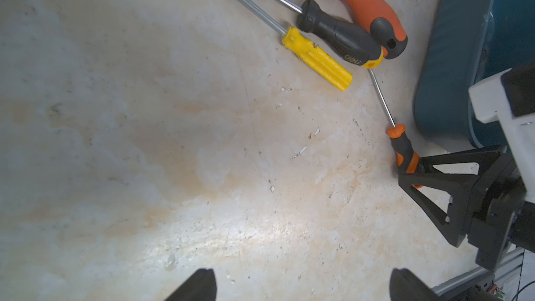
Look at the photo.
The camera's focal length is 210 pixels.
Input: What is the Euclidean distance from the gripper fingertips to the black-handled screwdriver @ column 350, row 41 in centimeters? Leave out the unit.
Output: 16.9
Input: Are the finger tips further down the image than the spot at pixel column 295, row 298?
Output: no
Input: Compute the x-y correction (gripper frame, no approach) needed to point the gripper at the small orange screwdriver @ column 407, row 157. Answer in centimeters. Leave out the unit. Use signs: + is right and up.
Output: (+12.8, -2.5)
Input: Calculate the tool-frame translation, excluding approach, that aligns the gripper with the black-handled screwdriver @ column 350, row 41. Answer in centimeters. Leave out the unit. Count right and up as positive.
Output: (+4.7, +8.7)
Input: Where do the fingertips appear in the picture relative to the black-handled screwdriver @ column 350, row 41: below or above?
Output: below
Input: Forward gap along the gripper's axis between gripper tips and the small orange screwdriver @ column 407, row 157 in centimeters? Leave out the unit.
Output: 15.2
